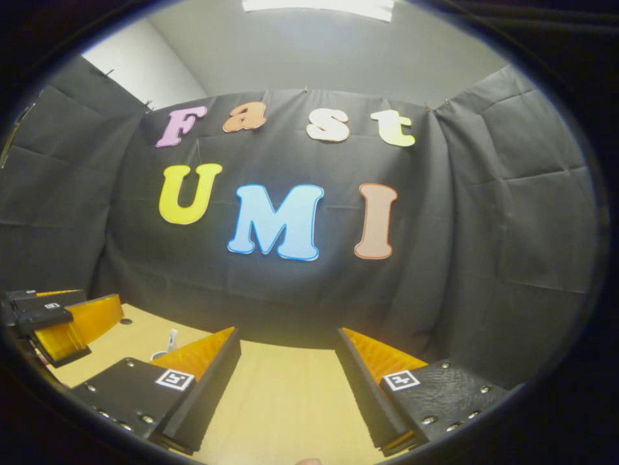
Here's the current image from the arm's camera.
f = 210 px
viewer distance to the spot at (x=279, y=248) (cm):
76.2
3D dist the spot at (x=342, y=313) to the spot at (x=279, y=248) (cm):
36.6
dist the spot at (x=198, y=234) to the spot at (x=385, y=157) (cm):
90.6
